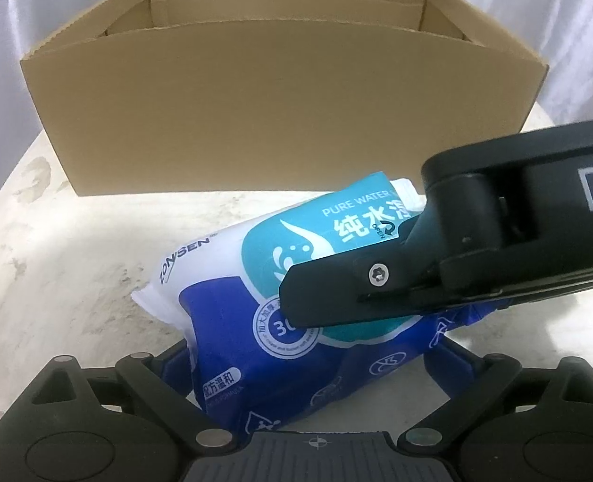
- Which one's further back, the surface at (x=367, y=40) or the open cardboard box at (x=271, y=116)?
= open cardboard box at (x=271, y=116)
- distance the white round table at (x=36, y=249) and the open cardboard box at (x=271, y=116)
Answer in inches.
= 7.9
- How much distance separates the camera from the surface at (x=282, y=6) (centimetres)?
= 26.7
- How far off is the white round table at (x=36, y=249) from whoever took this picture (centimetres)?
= 21.3
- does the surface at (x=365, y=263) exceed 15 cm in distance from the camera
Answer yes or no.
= No
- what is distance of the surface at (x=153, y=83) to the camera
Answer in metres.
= 0.164
